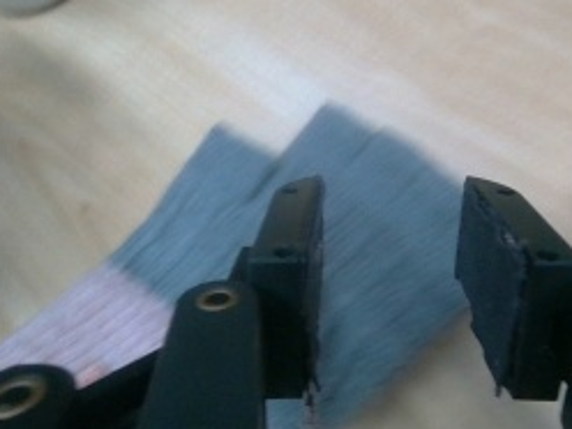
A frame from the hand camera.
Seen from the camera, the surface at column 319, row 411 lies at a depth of 0.152 metres.
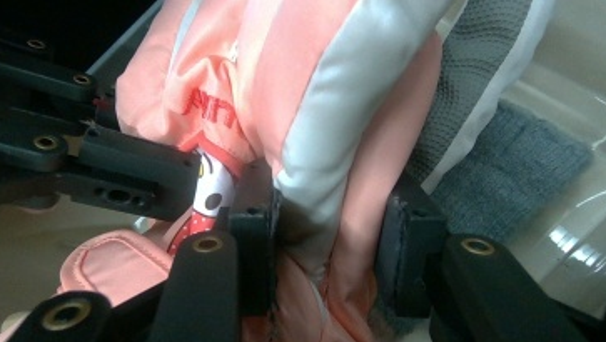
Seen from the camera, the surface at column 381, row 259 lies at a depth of 0.087 metres.
